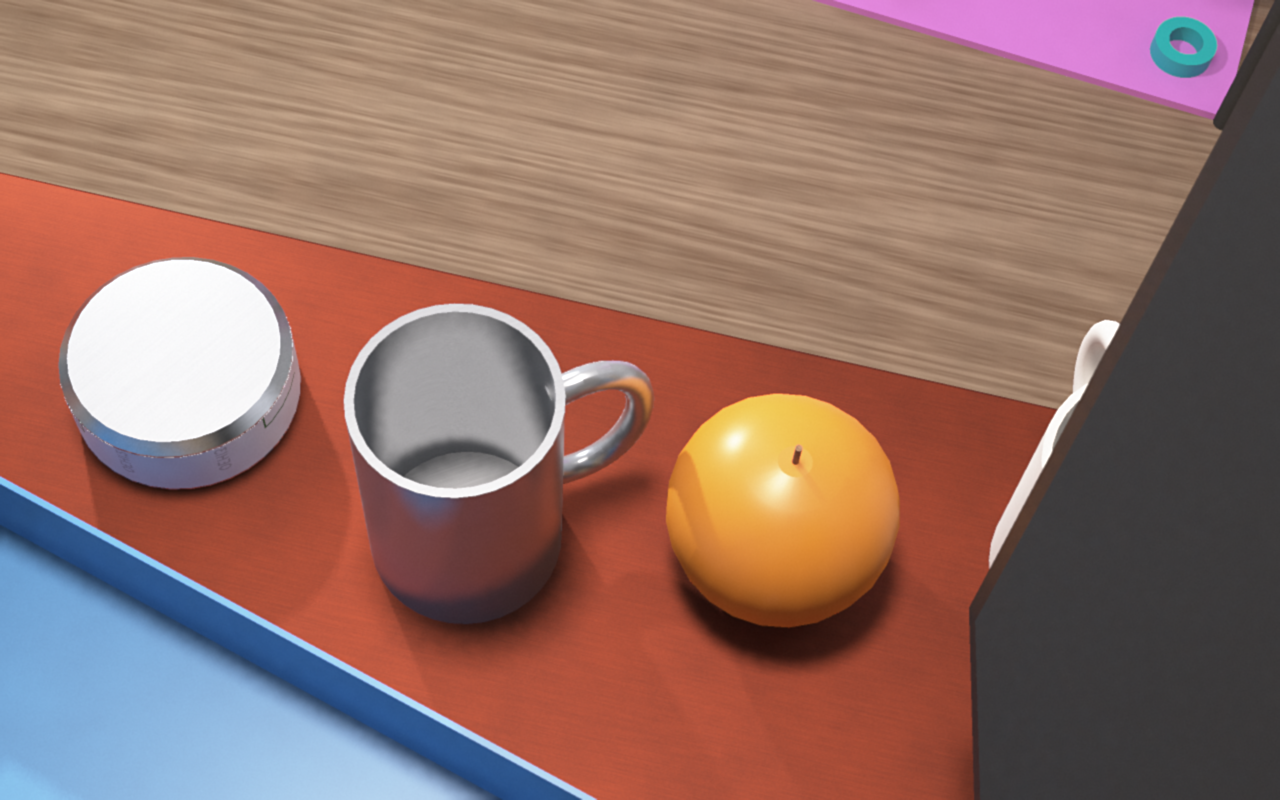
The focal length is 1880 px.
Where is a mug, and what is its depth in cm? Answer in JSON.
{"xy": [467, 431], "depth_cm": 69.4}
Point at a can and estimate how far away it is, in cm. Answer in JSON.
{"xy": [180, 372], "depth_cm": 68.4}
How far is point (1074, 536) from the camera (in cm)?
45.9
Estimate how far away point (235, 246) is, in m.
0.752
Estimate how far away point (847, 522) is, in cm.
63.0
